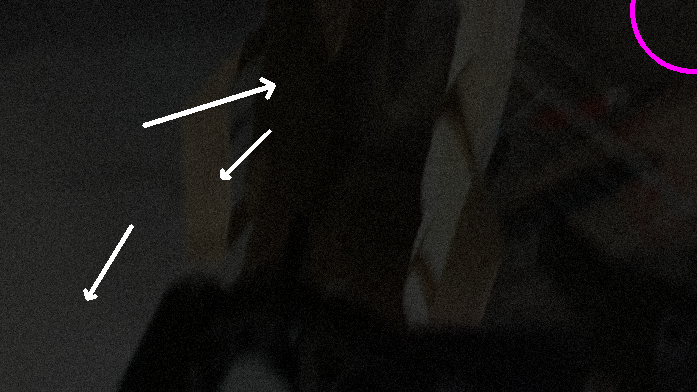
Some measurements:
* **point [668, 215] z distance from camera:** 826mm.
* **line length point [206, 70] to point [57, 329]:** 614mm.
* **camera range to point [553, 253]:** 150mm.
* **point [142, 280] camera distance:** 654mm.
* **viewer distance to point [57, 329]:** 558mm.
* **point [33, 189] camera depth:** 615mm.
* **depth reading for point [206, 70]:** 960mm.
